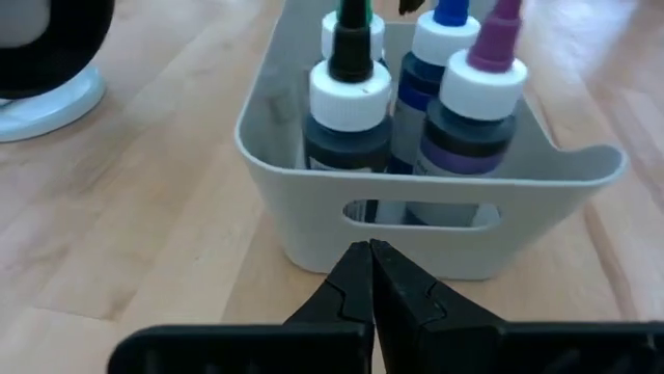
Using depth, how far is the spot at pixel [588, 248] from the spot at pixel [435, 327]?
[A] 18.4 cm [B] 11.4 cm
A
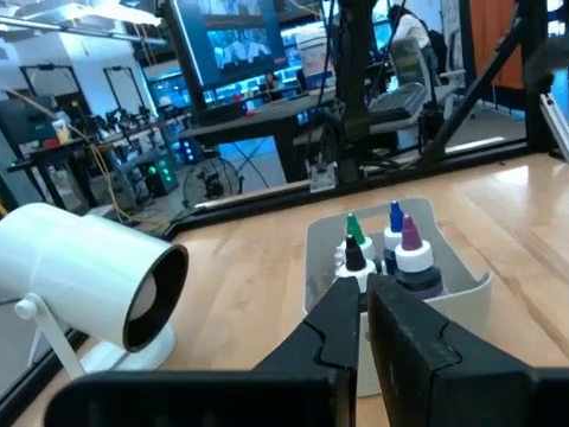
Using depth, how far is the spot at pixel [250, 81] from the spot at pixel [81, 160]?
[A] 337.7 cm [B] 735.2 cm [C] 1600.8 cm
A
